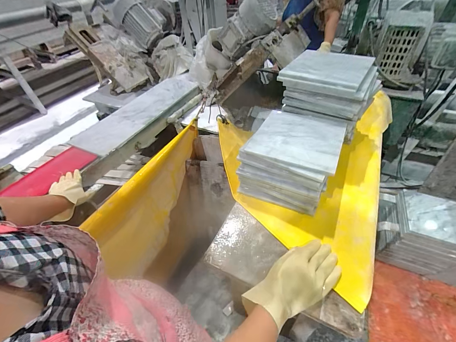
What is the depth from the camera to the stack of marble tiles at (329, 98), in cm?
63.9
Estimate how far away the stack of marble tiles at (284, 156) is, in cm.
58.7
